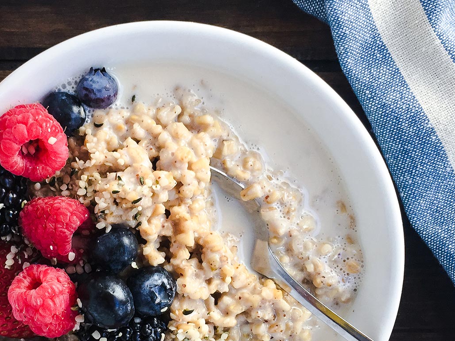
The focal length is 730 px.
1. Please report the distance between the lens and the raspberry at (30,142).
around 21.4 cm
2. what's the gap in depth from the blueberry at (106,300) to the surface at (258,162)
around 3.7 cm
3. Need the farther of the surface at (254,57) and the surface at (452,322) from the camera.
the surface at (452,322)
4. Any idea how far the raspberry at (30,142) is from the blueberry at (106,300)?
around 5.2 cm
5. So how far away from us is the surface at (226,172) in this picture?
around 24.2 cm
